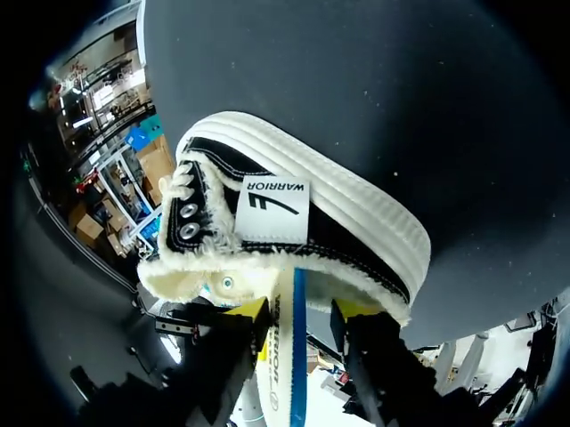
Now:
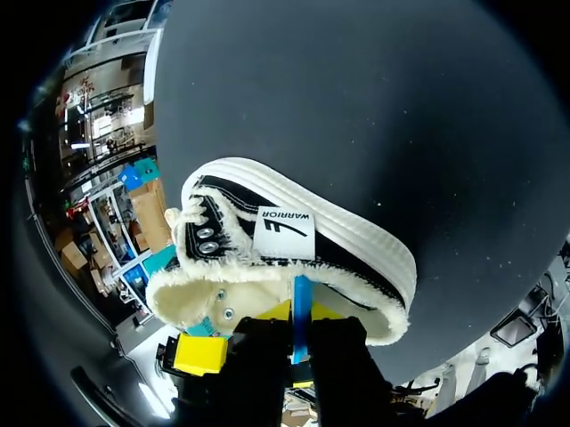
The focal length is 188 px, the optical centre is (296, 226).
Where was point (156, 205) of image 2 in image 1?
[164, 160]
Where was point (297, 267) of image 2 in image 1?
[282, 257]
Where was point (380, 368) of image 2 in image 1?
hidden
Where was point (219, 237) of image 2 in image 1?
[201, 216]
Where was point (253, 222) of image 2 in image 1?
[238, 196]
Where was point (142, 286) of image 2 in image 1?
hidden
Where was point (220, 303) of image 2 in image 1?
[218, 274]
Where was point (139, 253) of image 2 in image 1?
[154, 207]
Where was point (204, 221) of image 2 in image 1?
[189, 194]
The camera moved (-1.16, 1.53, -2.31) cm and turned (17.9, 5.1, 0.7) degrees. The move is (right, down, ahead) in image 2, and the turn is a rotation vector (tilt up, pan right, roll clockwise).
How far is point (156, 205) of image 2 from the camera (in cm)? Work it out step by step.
Same point in image 1: (164, 160)
Lens distortion: too large to triangulate
Estimated depth ≈ 66.6 cm
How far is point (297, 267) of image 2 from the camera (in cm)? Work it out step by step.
Same point in image 1: (282, 257)
Lens distortion: small
Corrected for the turn = (282, 257) rotated by (-17.9, -5.1, -0.7) degrees = (263, 324)
Shift in y = 324 - 267 = 57 px
Pixels from centre = 324 - 226 = 98 px
Depth = (focal length × move down - pixels from centre × move ahead) / shift = (188 × 1.53 - 98 × (-2.31)) / 57 = (287.64 - (-226.38)) / 57 = 514.02 / 57 = 9.0 cm
